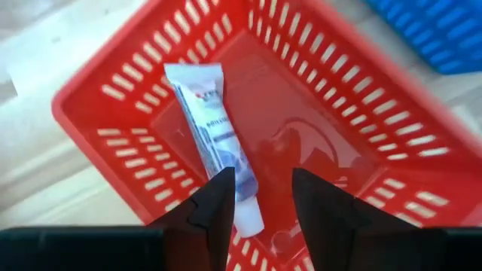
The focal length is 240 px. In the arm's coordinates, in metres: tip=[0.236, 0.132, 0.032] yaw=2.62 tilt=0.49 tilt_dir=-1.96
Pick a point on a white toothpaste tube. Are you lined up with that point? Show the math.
White toothpaste tube: pixel (215, 135)
Where the gripper would land: (264, 177)
Offset right in the image ≈ -0.025 m
Offset up in the image ≈ 0.022 m
Image right, in the arm's axes = (cos(yaw), sin(yaw)) = (cos(2.62), sin(2.62)) = (-0.867, 0.498)
Image up, in the arm's axes = (-sin(yaw), cos(yaw)) = (-0.498, -0.867)
Move = offset right · image right + offset up · image up = -0.025 · (-0.867, 0.498) + 0.022 · (-0.498, -0.867) = (0.011, -0.032) m
New position = tip + move = (0.236, 0.132) + (0.011, -0.032) = (0.247, 0.100) m
Distance to move = √(0.011² + (-0.032)²) = 0.034 m
Lined up (within 0.02 m)? 0.034 ≥ 0.02, so no
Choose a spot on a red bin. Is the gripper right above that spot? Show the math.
Red bin: pixel (83, 98)
Where the gripper would land: (264, 177)
Offset right in the image ≈ -0.084 m
Offset up in the image ≈ 0.037 m
Image right, in the arm's axes = (cos(yaw), sin(yaw)) = (cos(2.62), sin(2.62)) = (-0.867, 0.498)
Image up, in the arm's axes = (-sin(yaw), cos(yaw)) = (-0.498, -0.867)
Move = offset right · image right + offset up · image up = -0.084 · (-0.867, 0.498) + 0.037 · (-0.498, -0.867) = (0.054, -0.074) m
New position = tip + move = (0.236, 0.132) + (0.054, -0.074) = (0.290, 0.058) m
Distance to move = √(0.054² + (-0.074)²) = 0.092 m
Lined up (within 0.02 m)? 0.092 ≥ 0.02, so no
